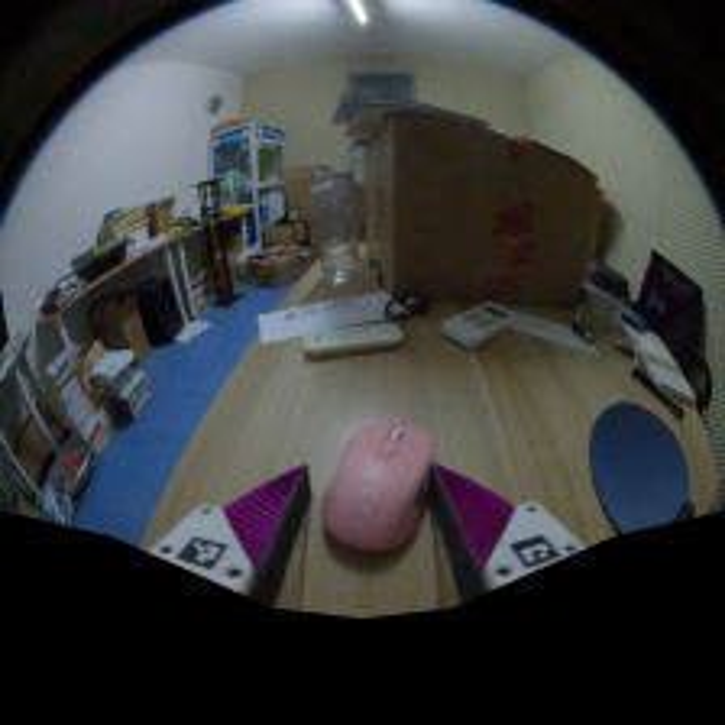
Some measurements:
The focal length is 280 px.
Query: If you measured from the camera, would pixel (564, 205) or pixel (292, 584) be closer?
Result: pixel (292, 584)
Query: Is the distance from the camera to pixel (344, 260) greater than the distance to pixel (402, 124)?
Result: yes
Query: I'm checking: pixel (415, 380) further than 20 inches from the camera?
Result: no
